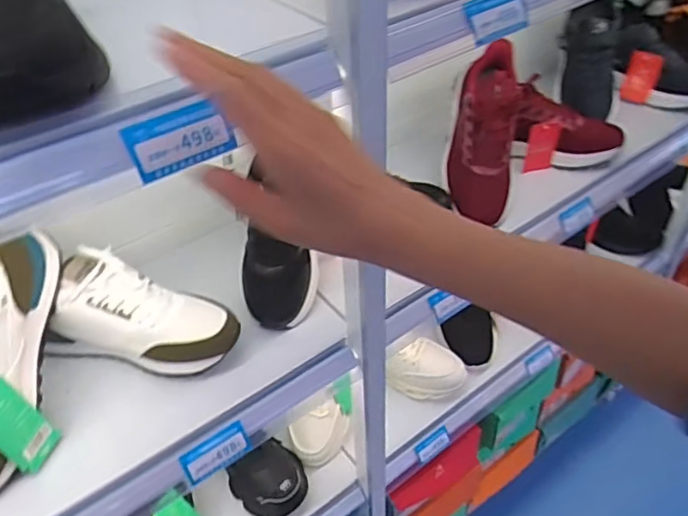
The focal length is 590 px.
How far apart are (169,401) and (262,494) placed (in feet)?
0.812

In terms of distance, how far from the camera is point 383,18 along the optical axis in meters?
0.448

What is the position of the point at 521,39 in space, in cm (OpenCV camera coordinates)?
(32.8, -40.4, 108.4)

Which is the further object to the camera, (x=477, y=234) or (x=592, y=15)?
(x=592, y=15)

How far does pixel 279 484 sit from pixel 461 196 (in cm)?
51.6

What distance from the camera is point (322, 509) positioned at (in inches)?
38.47

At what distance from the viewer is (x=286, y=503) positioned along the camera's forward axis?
3.009 ft

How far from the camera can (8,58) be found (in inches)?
13.21

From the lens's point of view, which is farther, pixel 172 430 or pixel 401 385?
pixel 401 385

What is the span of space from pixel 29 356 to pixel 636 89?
42.29 inches

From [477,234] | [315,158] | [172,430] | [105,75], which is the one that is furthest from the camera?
[172,430]

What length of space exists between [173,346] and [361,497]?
516mm

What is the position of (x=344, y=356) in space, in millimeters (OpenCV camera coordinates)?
(1, 123, 735)

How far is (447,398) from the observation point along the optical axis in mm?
1082

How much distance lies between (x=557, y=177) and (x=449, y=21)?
0.478 m

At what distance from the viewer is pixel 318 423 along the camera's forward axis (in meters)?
0.979

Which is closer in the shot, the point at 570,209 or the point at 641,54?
the point at 570,209

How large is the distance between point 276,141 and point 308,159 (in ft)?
0.060

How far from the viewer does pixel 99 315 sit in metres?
0.641

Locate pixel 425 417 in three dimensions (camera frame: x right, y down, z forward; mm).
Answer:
(154, 300, 1099)

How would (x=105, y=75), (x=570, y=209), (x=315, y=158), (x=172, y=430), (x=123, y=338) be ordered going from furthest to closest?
1. (x=570, y=209)
2. (x=172, y=430)
3. (x=123, y=338)
4. (x=105, y=75)
5. (x=315, y=158)

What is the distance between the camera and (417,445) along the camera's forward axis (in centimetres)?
104.6

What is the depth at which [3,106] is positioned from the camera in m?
0.348
